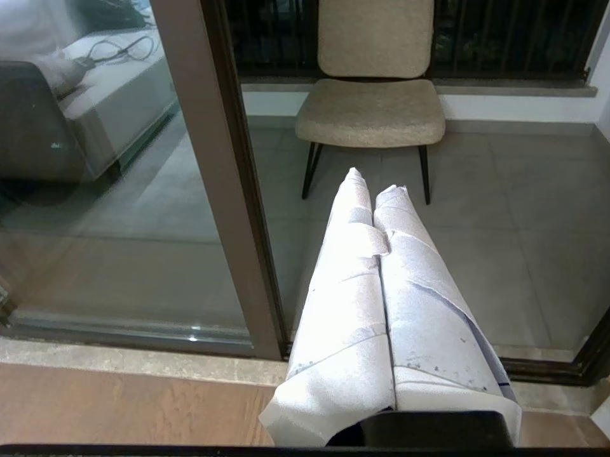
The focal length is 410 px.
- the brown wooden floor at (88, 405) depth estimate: 1.22 meters
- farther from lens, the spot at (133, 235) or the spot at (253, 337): The spot at (253, 337)
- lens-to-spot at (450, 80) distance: 2.09 meters
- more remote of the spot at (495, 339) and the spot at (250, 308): The spot at (495, 339)
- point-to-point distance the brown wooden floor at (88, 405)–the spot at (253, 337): 0.51 meters
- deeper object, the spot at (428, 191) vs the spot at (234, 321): The spot at (428, 191)
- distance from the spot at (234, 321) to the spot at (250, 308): 0.12 meters
